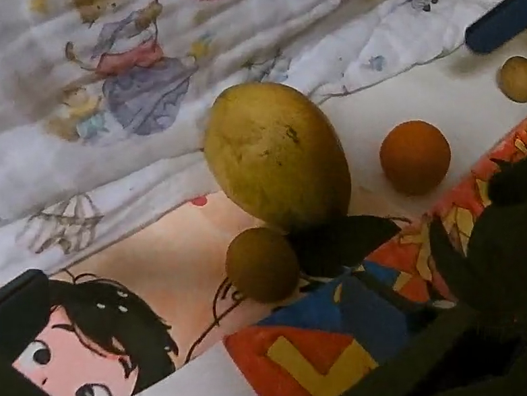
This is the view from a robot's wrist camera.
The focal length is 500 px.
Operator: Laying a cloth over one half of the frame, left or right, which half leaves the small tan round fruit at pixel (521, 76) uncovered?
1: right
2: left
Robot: 2: left
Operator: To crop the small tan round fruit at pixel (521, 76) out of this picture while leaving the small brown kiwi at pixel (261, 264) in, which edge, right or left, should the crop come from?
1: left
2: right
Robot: 2: right
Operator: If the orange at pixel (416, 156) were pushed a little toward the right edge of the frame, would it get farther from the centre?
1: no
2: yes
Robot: 2: yes
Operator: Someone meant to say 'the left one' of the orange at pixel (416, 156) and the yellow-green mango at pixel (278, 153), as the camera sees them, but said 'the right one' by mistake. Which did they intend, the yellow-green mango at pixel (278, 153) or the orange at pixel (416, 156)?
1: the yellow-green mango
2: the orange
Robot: 1: the yellow-green mango
